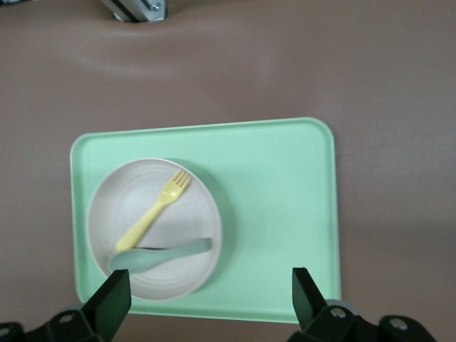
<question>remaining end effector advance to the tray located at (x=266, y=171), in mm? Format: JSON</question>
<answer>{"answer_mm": 210}</answer>
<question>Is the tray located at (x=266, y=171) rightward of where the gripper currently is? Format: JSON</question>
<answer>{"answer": true}</answer>
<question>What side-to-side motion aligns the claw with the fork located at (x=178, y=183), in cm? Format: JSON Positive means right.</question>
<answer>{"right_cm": -5.8}</answer>
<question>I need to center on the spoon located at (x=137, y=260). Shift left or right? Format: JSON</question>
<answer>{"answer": "left"}</answer>
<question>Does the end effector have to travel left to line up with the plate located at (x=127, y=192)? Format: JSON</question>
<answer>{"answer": true}</answer>
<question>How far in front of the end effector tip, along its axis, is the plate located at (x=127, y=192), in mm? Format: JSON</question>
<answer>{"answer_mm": 241}</answer>
